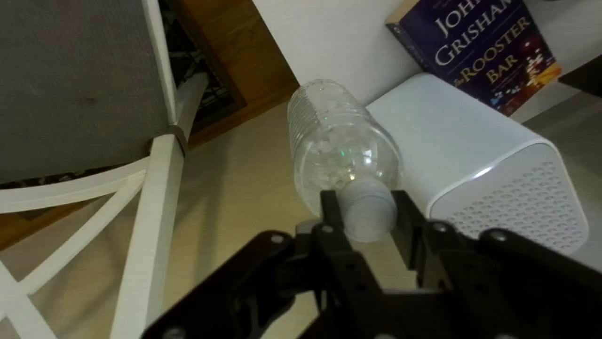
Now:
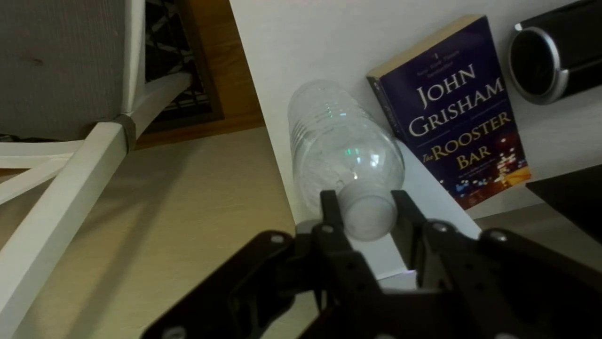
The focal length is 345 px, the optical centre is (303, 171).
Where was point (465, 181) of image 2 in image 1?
[499, 93]
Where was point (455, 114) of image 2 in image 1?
[476, 33]
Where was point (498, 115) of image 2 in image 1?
[517, 22]
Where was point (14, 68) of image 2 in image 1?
[74, 112]
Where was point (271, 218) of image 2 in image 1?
hidden
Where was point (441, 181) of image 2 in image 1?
[477, 99]
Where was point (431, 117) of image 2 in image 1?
[454, 42]
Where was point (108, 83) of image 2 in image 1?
[152, 101]
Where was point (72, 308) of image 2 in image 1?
hidden
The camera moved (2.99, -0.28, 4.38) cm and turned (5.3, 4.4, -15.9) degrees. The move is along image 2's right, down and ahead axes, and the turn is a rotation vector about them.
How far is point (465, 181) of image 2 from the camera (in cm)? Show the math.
Match in image 1: (499, 93)
Lens distortion: small
Corrected for the turn = (499, 93) rotated by (-5.3, -4.4, 15.9) degrees = (473, 178)
Parallax in x = 473 − 465 = 8 px, too small to triangulate
Depth ≈ 37.4 cm
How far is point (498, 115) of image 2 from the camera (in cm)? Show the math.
Match in image 1: (517, 22)
Lens distortion: small
Corrected for the turn = (517, 22) rotated by (-5.3, -4.4, 15.9) degrees = (503, 119)
Parallax in x = 503 − 498 = 5 px, too small to triangulate
Depth ≈ 33.9 cm
